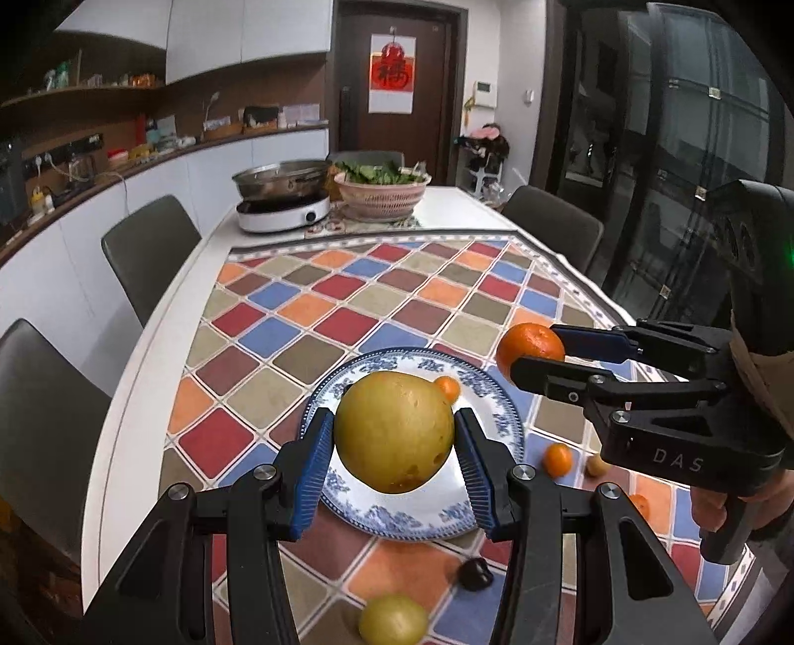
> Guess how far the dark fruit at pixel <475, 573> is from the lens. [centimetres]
approximately 16.6cm
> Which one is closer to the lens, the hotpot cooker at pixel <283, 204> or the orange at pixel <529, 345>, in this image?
the orange
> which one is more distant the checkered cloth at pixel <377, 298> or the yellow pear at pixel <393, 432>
the checkered cloth
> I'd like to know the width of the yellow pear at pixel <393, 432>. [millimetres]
approximately 44mm
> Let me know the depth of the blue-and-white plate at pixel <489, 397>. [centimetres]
approximately 31.1cm
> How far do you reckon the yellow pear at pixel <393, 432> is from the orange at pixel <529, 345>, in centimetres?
approximately 8.9cm
